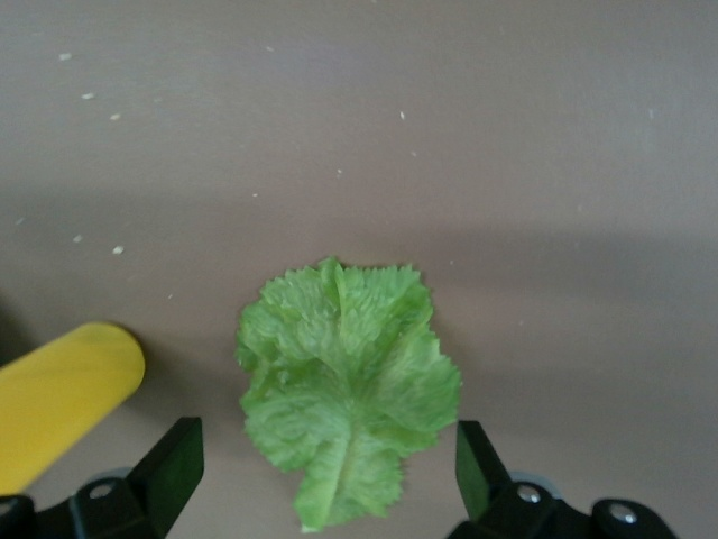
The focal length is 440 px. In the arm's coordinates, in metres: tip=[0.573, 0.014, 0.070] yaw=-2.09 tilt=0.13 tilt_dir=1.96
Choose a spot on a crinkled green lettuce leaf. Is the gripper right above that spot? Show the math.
Crinkled green lettuce leaf: at (352, 392)
Going straight down, the gripper lands at: (348, 362)
Gap right in the image ≈ 0.001 m
Gap up in the image ≈ -0.016 m
Image right, in the arm's axes = (cos(yaw), sin(yaw)) = (cos(-2.09), sin(-2.09)) = (-0.496, -0.868)
Image up, in the arm's axes = (-sin(yaw), cos(yaw)) = (0.868, -0.496)
Move = gap right * image right + gap up * image up = 0.001 * (-0.496, -0.868) + (-0.016) * (0.868, -0.496) = (-0.014, 0.007) m
Target = tip + move = (0.573, 0.014) + (-0.014, 0.007) = (0.559, 0.021) m
Distance to move = sqrt((-0.014)^2 + 0.007^2) = 0.016 m
Lined up (within 0.02 m)? 0.016 < 0.02, so yes
